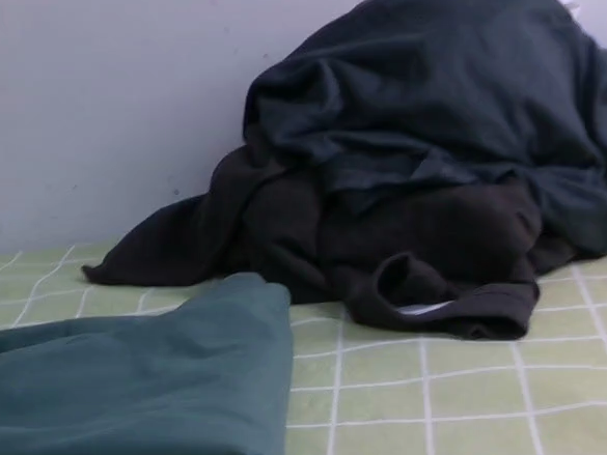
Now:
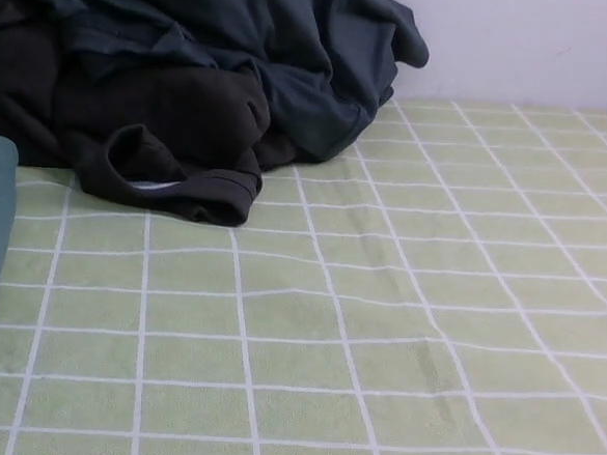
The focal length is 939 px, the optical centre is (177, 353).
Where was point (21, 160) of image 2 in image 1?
[293, 301]
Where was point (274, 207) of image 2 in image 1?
[556, 313]
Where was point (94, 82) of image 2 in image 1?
[355, 217]
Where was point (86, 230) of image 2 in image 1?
[362, 362]
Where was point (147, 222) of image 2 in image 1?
[423, 346]
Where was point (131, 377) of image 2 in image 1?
out of view
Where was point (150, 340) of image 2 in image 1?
out of view
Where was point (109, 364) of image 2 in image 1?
out of view
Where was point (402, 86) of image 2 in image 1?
out of view
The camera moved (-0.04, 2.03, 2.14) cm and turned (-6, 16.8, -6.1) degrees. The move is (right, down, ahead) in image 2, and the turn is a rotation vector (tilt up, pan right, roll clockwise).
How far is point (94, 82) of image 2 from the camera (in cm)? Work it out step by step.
Same point in image 1: (355, 217)
Lens distortion: small
Without the rotation = (355, 217) rotated by (6, -16.8, 6.1) degrees = (97, 122)
Parallax in y = 122 - 82 = 40 px
Pixels from centre = 122 - 353 = -231 px
Depth = (focal length * move down - pixels from centre * move ahead) / parallax = (939 * 2.03 - (-231) * 2.14) / 40 = (1906.17 - (-494.34)) / 40 = 2400.51 / 40 = 60.0 cm
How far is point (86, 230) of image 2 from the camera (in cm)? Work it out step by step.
Same point in image 1: (362, 362)
Lens distortion: small
Without the rotation = (362, 362) rotated by (6, -16.8, 6.1) degrees = (88, 268)
Parallax in y = 268 - 230 = 38 px
Pixels from centre = 268 - 353 = -85 px
Depth = (focal length * move down - pixels from centre * move ahead) / parallax = (939 * 2.03 - (-85) * 2.14) / 38 = (1906.17 - (-181.9)) / 38 = 2088.07 / 38 = 54.9 cm
